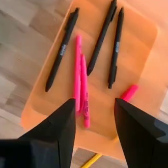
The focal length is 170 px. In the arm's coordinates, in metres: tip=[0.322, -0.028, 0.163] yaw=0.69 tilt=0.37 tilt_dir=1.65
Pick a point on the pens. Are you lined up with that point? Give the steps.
Pens: at (94, 57)
Spot straight below the gripper: (65, 81)
Error right in the picture ≈ 0.051 m
Error up in the picture ≈ 0.041 m
Picture right, in the arm's axes = (cos(yaw), sin(yaw)) = (cos(0.69), sin(0.69)) = (0.771, 0.637)
Picture up, in the arm's axes = (-sin(yaw), cos(yaw)) = (-0.637, 0.771)
Move = error right · picture right + error up · picture up = 0.051 · (0.771, 0.637) + 0.041 · (-0.637, 0.771) = (0.013, 0.064) m
Goal = tip + move = (0.322, -0.028) + (0.013, 0.064) = (0.335, 0.036) m
Length of the move = √(0.013² + 0.064²) = 0.065 m
Lined up (within 0.02 m)? 0.065 ≥ 0.02, so no
